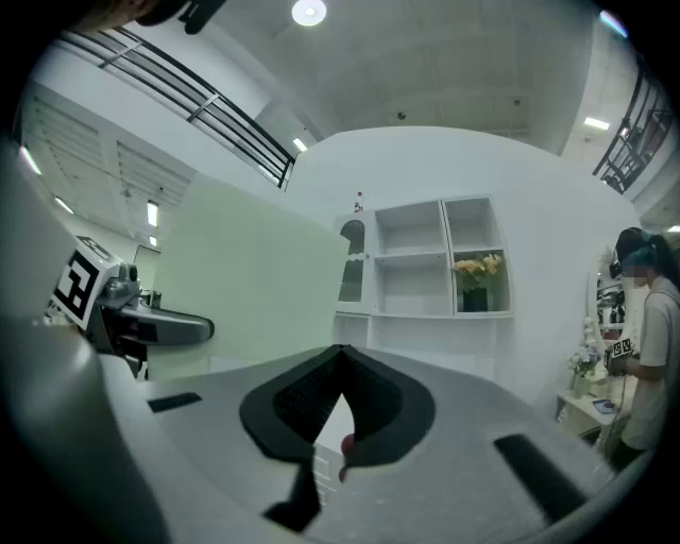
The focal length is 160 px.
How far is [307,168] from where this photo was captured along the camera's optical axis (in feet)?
6.792

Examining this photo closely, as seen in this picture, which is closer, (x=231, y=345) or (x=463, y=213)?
(x=231, y=345)

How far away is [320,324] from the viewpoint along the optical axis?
218 millimetres

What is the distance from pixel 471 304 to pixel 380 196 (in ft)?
3.480

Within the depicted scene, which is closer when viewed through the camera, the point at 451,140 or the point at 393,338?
the point at 393,338

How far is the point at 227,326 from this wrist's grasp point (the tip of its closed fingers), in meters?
0.136

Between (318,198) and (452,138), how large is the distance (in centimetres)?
150.7

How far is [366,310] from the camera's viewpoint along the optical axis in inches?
32.79

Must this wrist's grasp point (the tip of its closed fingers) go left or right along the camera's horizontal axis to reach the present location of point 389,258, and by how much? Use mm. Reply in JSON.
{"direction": "right", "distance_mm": 272}

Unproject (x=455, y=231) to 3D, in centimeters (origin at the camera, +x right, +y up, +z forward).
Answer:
(74.0, 23.7, 91.8)

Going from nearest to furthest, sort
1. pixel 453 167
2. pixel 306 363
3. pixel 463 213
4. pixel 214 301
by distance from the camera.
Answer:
pixel 306 363, pixel 214 301, pixel 463 213, pixel 453 167

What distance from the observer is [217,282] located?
0.506 ft

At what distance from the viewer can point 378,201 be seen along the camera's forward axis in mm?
1286

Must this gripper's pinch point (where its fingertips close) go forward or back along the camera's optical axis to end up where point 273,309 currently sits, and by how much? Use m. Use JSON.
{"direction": "forward", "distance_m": 0.081}

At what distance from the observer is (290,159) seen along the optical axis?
2.451m

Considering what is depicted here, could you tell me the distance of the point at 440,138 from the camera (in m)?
1.152

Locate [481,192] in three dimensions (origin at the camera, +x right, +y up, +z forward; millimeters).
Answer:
(998, 534, 877)

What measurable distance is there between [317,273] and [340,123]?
520.8 cm

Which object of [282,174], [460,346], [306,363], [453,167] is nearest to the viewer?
[306,363]

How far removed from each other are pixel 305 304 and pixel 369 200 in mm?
1326

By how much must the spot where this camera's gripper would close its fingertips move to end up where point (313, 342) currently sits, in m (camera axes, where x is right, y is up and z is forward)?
(-0.033, -0.052, 0.102)

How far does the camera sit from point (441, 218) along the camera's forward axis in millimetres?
769

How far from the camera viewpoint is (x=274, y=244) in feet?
0.630

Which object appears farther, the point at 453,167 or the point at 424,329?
the point at 453,167

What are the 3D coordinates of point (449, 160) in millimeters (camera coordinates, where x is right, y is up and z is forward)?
(899, 891, 1053)

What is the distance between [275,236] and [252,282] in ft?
0.209

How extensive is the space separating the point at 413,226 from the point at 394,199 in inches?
12.32
